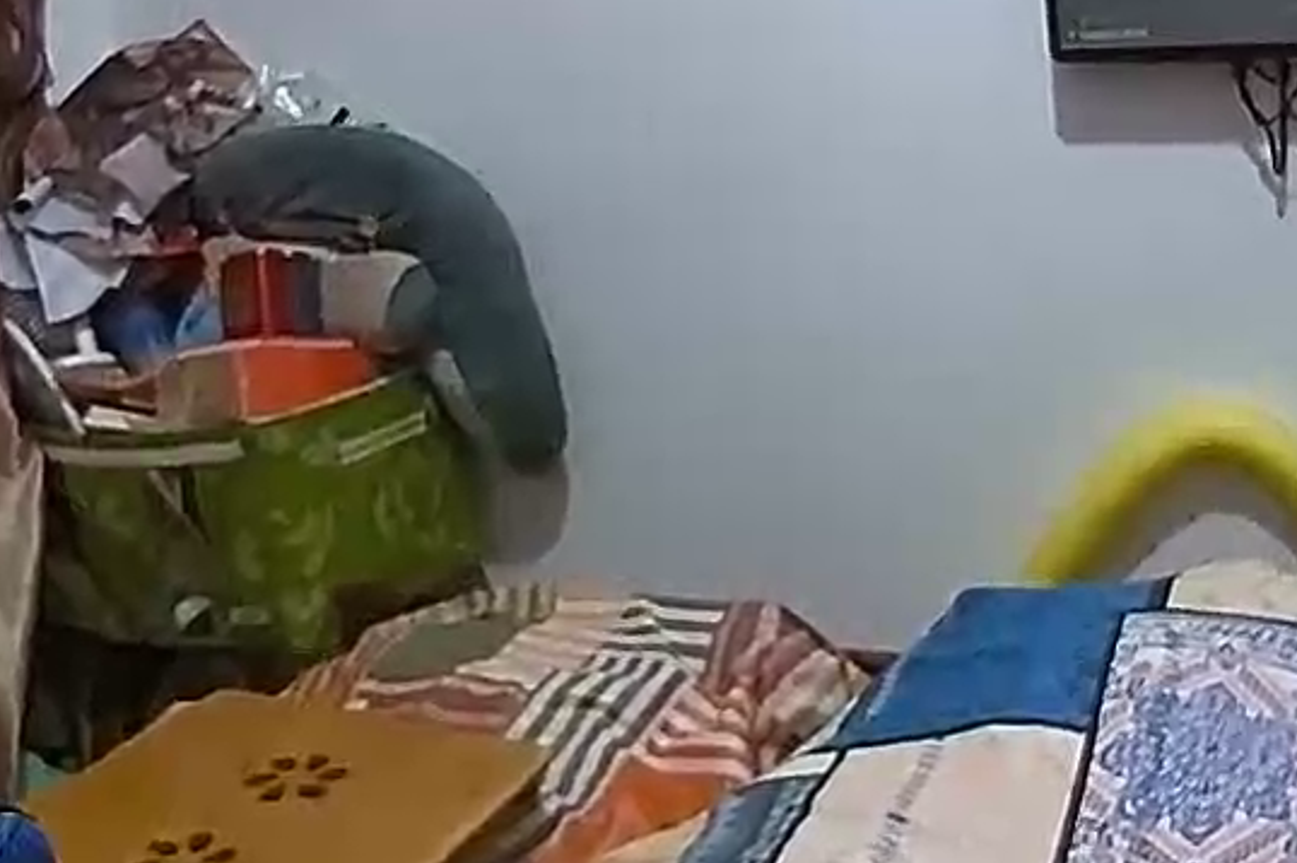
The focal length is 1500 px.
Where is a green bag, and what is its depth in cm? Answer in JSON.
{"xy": [256, 533], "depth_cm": 177.4}
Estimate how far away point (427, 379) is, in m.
2.02
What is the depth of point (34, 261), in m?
1.98
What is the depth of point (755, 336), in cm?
193.9
